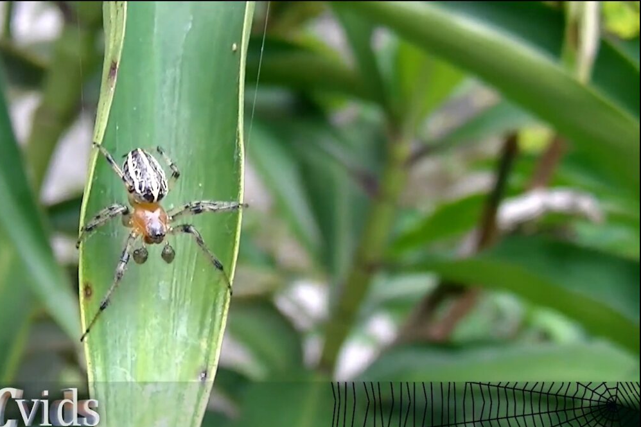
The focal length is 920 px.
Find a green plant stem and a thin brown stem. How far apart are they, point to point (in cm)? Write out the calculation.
Green plant stem: at (367, 254), depth ≈ 27.1 cm
Thin brown stem: at (482, 242), depth ≈ 27.2 cm
Gap in the image plane ≈ 3.4 cm
Depth gap = 27.2 - 27.1 = 0.1 cm
Distance = √(gap in the image plane² + depth gap²) = √(3.4² + 0.1²) = 3.4 cm
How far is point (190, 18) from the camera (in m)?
0.169
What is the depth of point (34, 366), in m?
0.267
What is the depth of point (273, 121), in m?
0.284
